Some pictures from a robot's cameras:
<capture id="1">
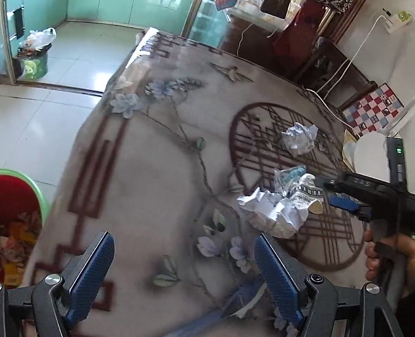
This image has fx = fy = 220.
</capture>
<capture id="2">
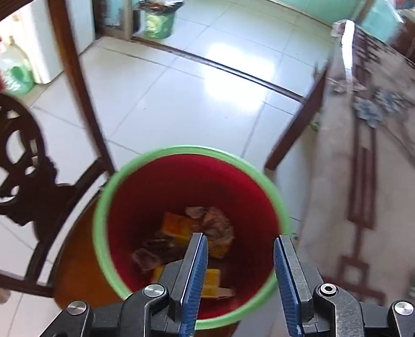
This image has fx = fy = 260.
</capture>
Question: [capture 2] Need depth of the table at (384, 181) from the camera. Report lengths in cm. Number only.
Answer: 29.8

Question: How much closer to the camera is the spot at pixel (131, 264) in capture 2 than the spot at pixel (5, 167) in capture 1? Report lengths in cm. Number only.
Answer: 42.3

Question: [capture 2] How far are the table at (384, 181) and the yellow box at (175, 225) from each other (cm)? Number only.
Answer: 37.0

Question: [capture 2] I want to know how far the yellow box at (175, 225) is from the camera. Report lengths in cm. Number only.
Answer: 48.9

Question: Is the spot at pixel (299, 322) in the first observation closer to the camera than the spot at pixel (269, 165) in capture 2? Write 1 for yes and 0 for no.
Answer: 1

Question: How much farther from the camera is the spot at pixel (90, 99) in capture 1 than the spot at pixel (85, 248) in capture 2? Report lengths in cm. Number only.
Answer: 76.1

